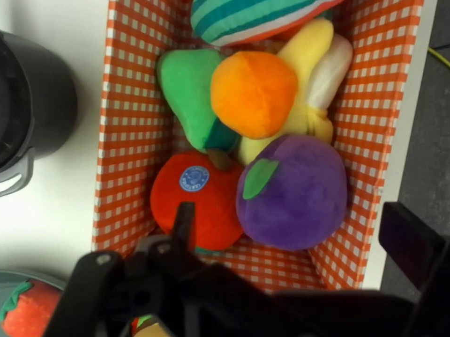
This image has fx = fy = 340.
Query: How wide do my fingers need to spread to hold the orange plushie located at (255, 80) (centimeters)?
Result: 5.3 centimeters
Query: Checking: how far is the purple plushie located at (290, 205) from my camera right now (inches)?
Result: 7.6 inches
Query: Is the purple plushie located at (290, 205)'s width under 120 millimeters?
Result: yes
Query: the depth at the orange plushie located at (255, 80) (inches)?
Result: 7.9 inches
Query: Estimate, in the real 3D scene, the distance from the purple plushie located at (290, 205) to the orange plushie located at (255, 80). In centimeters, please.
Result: 7.5 centimeters
